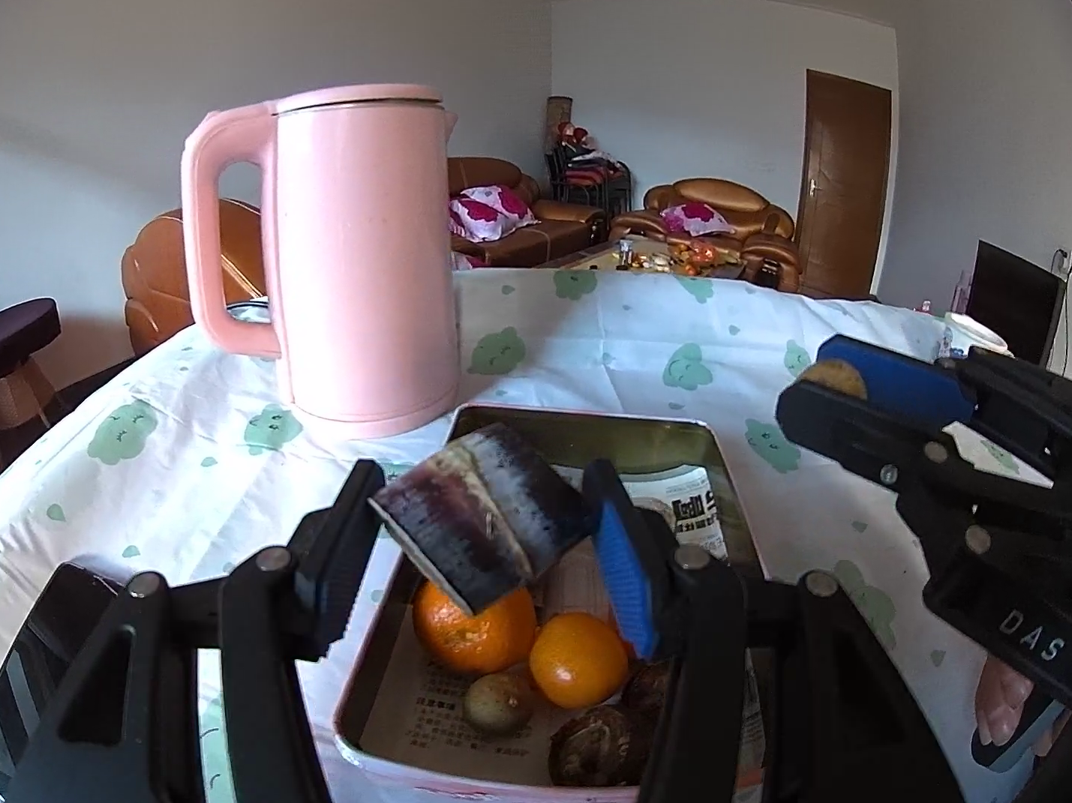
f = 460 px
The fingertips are 97 mm off the work surface.
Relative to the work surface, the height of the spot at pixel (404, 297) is 90 mm.
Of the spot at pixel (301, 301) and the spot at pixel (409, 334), the spot at pixel (301, 301) is higher.
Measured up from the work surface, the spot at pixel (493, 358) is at 0 mm.
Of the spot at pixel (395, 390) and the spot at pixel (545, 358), the spot at pixel (545, 358) is lower.
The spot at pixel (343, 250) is 125 mm above the work surface.
